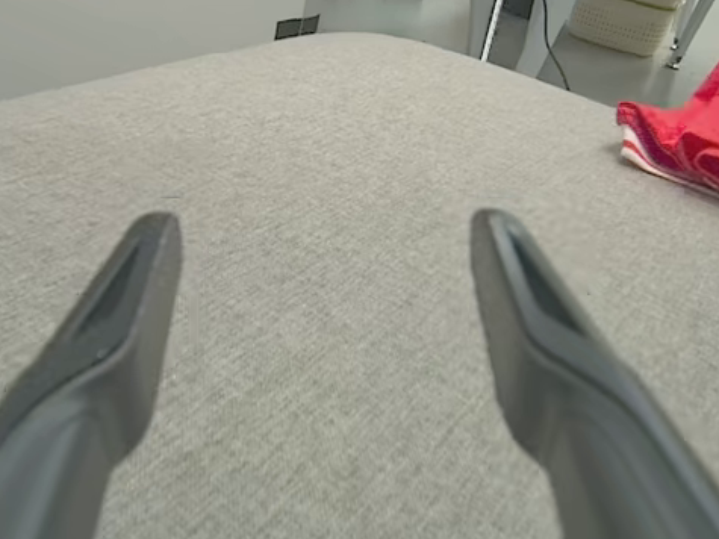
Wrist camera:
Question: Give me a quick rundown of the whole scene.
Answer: Two blurry grey gripper fingers reach over a large surface covered in textured grey fabric. A red cloth item with white trim lies at the right edge. Behind the surface there's a pale wall, a dark cable and part of a light-coloured basket.

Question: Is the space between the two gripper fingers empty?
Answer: Yes, there's nothing held between them.

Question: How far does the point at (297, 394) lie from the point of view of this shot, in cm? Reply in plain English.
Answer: The camera is 17.7 cm from the point at (297, 394).

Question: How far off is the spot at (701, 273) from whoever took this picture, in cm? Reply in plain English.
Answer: The camera is 28.2 cm from the spot at (701, 273).

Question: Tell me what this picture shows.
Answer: A wide grey fabric-covered surface between two gripper fingers, with a piece of red cloth at the right edge.

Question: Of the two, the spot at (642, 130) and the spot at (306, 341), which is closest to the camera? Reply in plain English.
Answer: The spot at (306, 341) is the nearer one.

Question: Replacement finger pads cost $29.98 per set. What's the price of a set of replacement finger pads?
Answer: $29.98 per set

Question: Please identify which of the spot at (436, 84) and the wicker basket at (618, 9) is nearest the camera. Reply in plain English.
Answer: That would be the spot at (436, 84).

